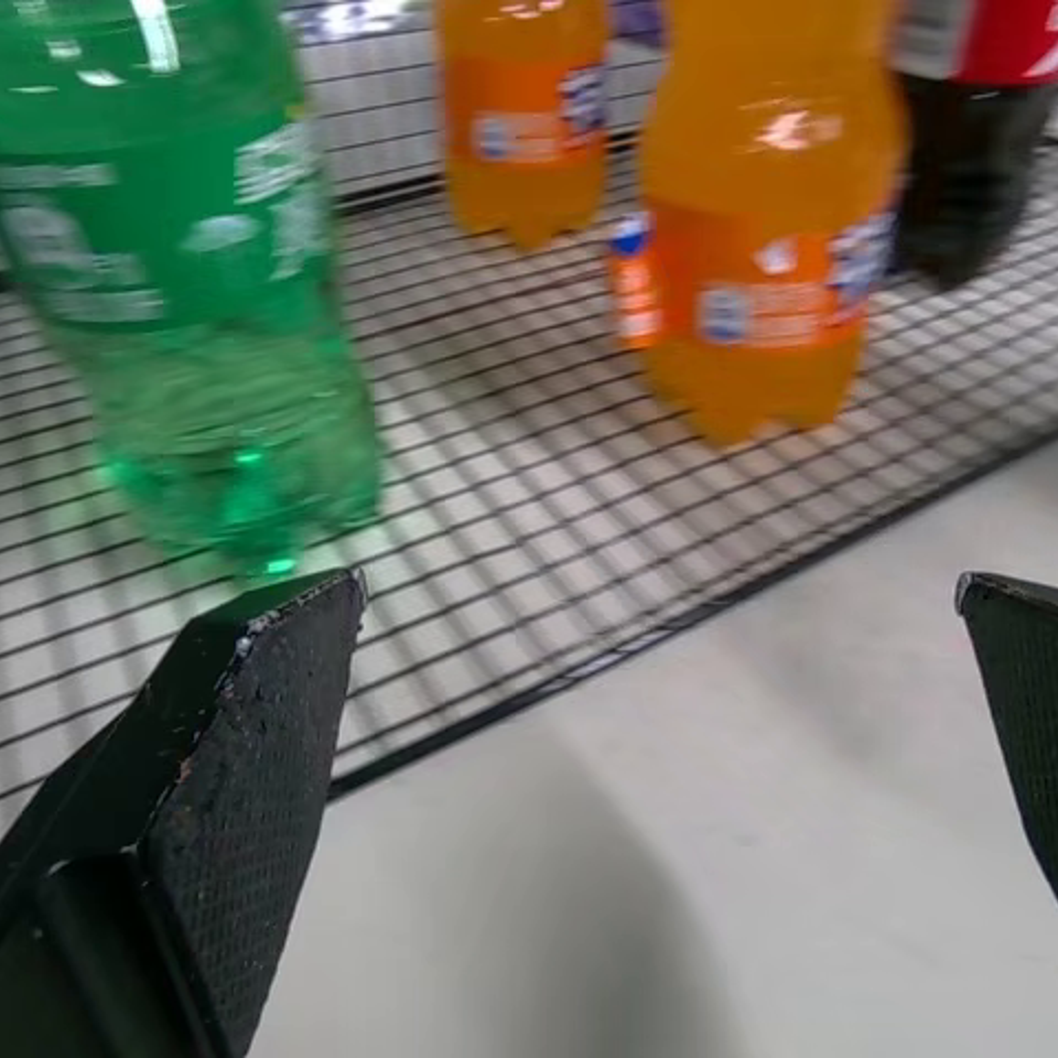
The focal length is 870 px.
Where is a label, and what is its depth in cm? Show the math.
Pixel: (510, 111)
Opposite edges: (446, 111), (605, 111)
Size in pixels = 605 − 446 = 159 px
Physical size ≈ 5.6 cm
Depth = focal length × physical size / size in pixels = 870 × 5.6 / 159 = 30.6 cm
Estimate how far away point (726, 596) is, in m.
0.195
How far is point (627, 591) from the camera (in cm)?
19.9
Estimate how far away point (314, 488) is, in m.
0.197
